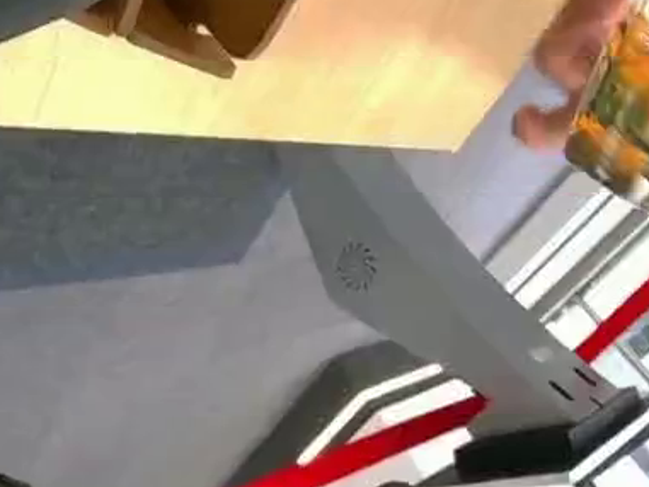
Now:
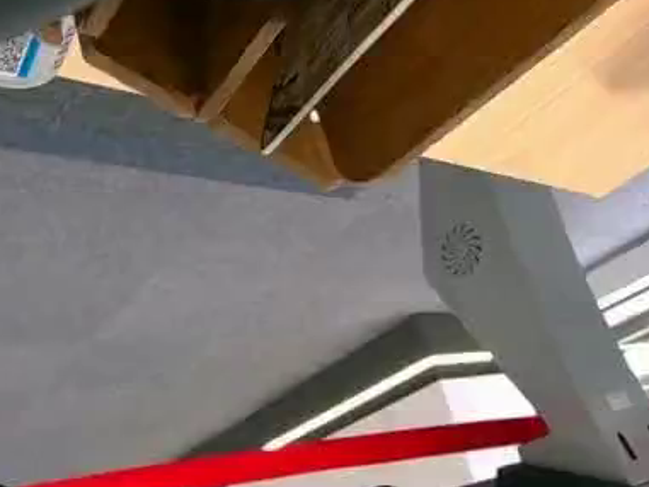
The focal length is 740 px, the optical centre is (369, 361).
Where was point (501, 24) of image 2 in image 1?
out of view
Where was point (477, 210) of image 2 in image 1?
[362, 224]
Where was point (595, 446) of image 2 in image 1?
[533, 400]
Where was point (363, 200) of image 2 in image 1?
[254, 259]
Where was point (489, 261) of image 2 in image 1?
[387, 266]
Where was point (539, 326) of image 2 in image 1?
[449, 309]
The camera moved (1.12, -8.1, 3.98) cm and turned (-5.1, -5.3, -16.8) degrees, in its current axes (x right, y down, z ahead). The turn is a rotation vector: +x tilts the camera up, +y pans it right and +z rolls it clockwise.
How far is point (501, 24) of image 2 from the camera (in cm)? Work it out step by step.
In image 1: out of view, so can't triangulate
Depth ≈ 13.1 cm
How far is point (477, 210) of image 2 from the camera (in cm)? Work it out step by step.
In image 1: (362, 224)
Lens distortion: small
Corrected for the turn = (362, 224) rotated by (5.1, 5.3, 16.8) degrees = (481, 169)
Parallax in y = 169 − 210 = -41 px
Pixels from centre = 169 − 361 = -192 px
Depth = (focal length × move down − pixels from centre × move ahead) ÷ parallax = (740 × (-8.1) − (-192) × 3.98) ÷ (-41) = (-5994 − (-764.16)) ÷ (-41) = -5229.84 ÷ (-41) = 127.6 cm
